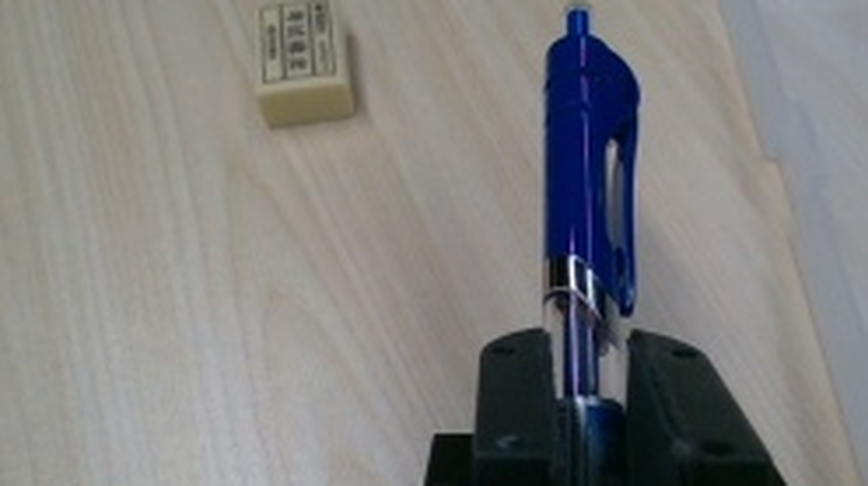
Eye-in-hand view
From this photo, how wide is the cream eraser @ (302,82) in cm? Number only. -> 2.2
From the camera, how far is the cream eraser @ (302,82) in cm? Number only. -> 18.4
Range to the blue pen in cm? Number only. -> 10.2
